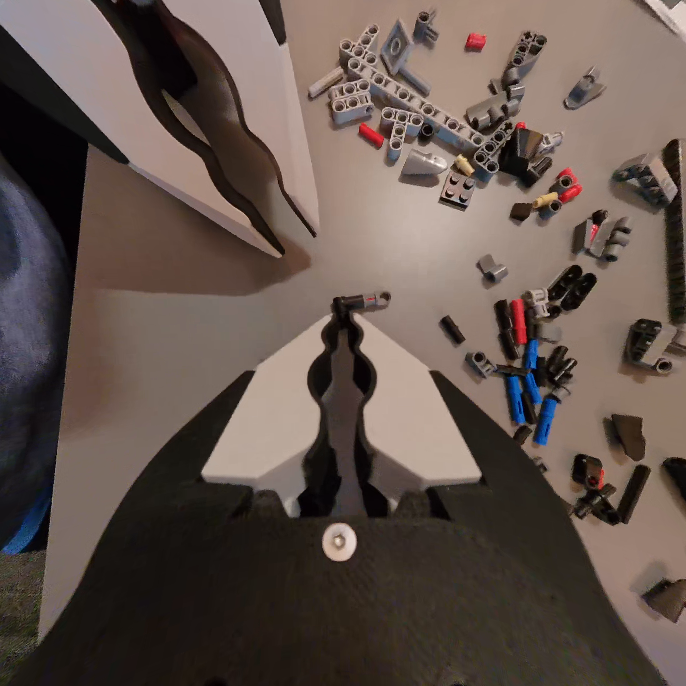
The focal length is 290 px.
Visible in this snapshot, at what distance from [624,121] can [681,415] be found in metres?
0.168

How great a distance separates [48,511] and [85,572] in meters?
0.305

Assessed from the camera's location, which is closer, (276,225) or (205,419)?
(205,419)

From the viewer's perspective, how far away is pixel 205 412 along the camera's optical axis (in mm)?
79

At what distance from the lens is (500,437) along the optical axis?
7.3 centimetres

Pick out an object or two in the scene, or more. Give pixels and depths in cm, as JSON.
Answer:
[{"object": "long grey holed beam", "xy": [412, 100], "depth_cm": 15.9}]

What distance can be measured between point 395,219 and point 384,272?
0.031 m

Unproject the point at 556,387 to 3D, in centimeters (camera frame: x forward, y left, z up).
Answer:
(15.4, -11.4, -2.4)

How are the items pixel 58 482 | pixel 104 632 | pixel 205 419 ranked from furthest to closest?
1. pixel 58 482
2. pixel 205 419
3. pixel 104 632

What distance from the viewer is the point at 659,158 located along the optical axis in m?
0.151

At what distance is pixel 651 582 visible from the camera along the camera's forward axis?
0.147 metres

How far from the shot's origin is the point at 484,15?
0.171 metres

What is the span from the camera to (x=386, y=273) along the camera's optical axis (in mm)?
159

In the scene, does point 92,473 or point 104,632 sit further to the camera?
point 92,473

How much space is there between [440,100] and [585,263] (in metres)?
0.125

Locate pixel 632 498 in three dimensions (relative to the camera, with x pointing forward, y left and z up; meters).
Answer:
(0.146, -0.146, -0.079)

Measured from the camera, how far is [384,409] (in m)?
0.080

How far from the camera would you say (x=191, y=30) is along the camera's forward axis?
0.087 meters
